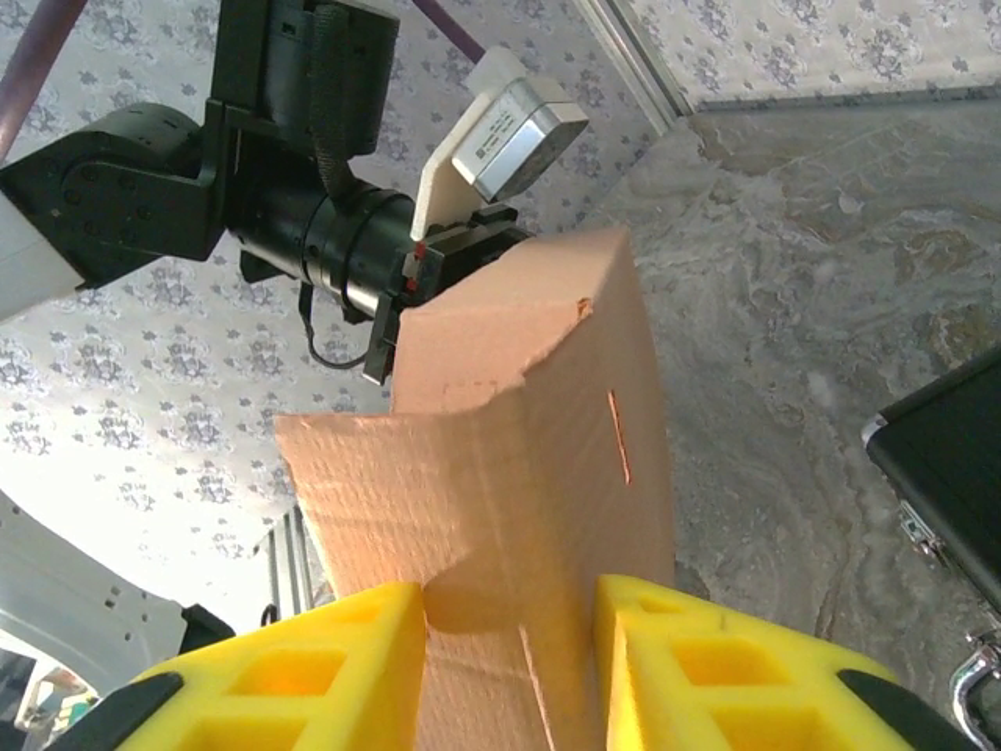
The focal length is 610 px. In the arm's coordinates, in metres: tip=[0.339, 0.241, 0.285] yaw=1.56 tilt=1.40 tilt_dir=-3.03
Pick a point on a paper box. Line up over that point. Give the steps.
Paper box: at (512, 481)
Going straight down, the gripper lands at: (509, 607)
Error right in the picture: about 0.017 m
Error up in the picture: about 0.000 m
Picture right, in the arm's axes = (cos(yaw), sin(yaw)) = (cos(1.56), sin(1.56)) = (0.011, 1.000)
Picture up, in the arm's axes = (-sin(yaw), cos(yaw)) = (-1.000, 0.011)
Move = error right * picture right + error up * picture up = 0.017 * (0.011, 1.000) + 0.000 * (-1.000, 0.011) = (0.000, 0.017) m
Target = tip + move = (0.339, 0.241) + (0.000, 0.017) = (0.339, 0.258) m
Length of the move = sqrt(0.000^2 + 0.017^2) = 0.017 m
Lined up before moving (within 0.02 m)? 0.017 < 0.02, so yes
